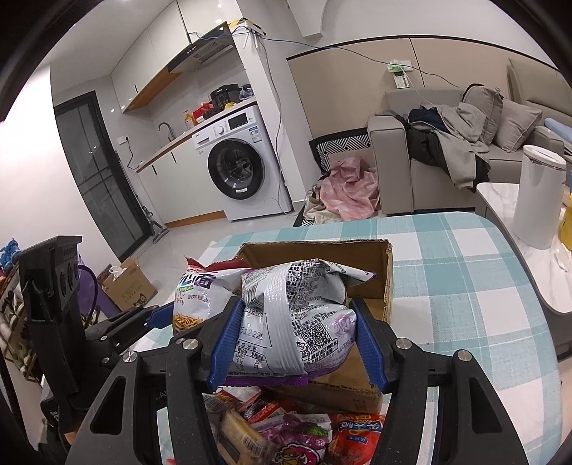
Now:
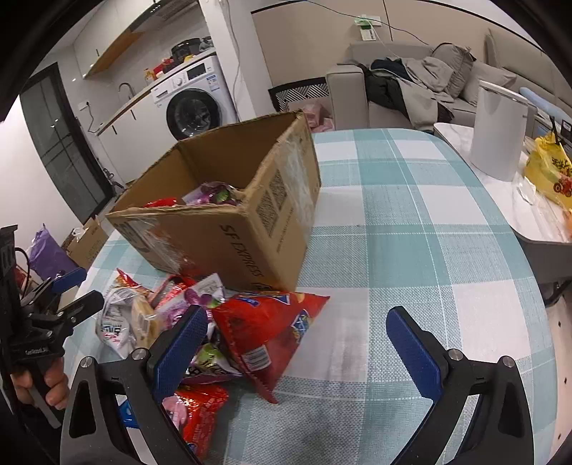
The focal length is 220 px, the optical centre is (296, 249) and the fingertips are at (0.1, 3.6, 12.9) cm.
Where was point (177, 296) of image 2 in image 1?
[274, 415]
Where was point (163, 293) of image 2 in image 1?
[254, 406]
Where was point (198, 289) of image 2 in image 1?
[303, 417]
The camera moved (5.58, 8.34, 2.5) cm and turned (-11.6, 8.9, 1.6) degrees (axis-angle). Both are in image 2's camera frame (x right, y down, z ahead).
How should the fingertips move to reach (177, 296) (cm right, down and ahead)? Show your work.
In image 1: (274, 415)
Lens distortion: too large to triangulate
Estimated depth ≈ 16.1 cm
Right of the camera ≈ -9.9 cm
Down from the camera ≈ 3.9 cm
Offset = (right, down, depth) − fingertips = (-9.9, 3.9, 16.1) − (0.1, 3.6, 12.9) = (-10.0, 0.3, 3.2) cm
Between the fingers? no
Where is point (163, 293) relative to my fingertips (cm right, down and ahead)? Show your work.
In image 1: (254, 406)
Lens distortion: too large to triangulate
Estimated depth ≈ 17.4 cm
Right of the camera ≈ -12.4 cm
Down from the camera ≈ 4.1 cm
Offset = (right, down, depth) − fingertips = (-12.4, 4.1, 17.4) − (0.1, 3.6, 12.9) = (-12.5, 0.5, 4.5) cm
Between the fingers? no
